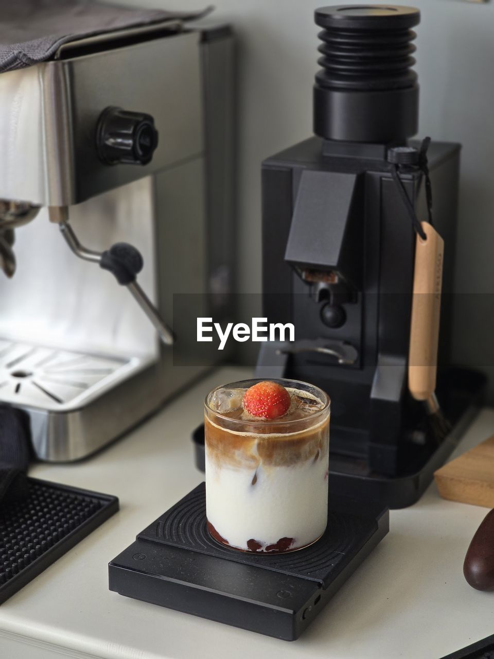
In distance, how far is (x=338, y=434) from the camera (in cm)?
101

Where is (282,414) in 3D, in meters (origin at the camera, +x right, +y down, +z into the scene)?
(0.03, 0.07, 0.76)

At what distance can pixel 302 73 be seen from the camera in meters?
1.19

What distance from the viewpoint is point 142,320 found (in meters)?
1.13

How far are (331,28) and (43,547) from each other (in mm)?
579

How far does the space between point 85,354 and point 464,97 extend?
1.92ft

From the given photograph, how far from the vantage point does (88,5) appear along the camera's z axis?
1.15 m

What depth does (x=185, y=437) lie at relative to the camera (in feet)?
3.58

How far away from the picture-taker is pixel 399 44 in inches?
35.4

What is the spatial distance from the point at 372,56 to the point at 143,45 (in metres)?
0.27

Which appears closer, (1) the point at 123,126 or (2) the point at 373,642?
(2) the point at 373,642

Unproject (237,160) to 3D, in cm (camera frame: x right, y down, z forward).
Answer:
(-1, -24, 127)

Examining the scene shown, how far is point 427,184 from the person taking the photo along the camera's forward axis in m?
0.88

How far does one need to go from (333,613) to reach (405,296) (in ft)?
1.09

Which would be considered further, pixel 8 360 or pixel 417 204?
pixel 8 360

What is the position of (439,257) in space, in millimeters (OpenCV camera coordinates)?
(193, -72, 885)

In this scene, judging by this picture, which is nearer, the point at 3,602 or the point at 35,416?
the point at 3,602

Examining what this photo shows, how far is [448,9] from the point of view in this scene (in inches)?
42.8

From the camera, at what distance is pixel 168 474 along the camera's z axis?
1.00m

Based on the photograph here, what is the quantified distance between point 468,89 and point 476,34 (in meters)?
0.06

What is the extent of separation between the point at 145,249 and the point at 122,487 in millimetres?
303

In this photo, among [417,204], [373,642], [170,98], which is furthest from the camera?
[170,98]

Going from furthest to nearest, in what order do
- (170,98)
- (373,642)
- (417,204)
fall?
(170,98)
(417,204)
(373,642)
